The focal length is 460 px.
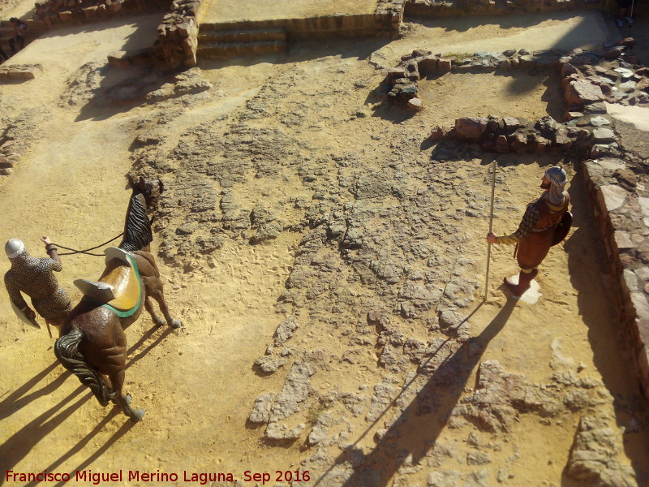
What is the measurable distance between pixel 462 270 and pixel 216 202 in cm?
419

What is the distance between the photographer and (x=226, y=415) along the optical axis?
16.3ft

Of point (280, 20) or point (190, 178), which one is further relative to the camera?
point (280, 20)

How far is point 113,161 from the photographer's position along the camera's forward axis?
364 inches

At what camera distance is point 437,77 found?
9523mm

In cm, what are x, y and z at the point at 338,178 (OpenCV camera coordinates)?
(24, -109, 772)

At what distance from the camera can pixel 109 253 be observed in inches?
193

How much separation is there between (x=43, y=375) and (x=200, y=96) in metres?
6.82

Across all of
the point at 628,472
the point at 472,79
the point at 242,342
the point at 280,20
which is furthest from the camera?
the point at 280,20

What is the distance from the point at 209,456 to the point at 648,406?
13.8 feet

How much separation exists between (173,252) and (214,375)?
8.03ft

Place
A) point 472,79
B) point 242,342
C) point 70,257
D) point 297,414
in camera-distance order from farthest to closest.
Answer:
point 472,79 → point 70,257 → point 242,342 → point 297,414

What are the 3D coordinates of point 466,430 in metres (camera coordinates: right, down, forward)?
(1.33, 1.76, 4.35)

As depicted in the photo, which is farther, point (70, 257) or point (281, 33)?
point (281, 33)

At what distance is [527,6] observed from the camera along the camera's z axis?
10898mm

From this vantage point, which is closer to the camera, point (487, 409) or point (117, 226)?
point (487, 409)

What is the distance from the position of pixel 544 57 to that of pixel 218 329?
27.0ft

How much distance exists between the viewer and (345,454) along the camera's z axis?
4.37 m

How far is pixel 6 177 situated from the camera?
9383 mm

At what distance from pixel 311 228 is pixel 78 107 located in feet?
24.6

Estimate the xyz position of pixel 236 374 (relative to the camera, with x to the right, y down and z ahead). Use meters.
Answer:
(-1.02, 1.52, 5.34)

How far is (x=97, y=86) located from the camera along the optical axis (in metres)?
11.4

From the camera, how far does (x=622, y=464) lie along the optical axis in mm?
3857
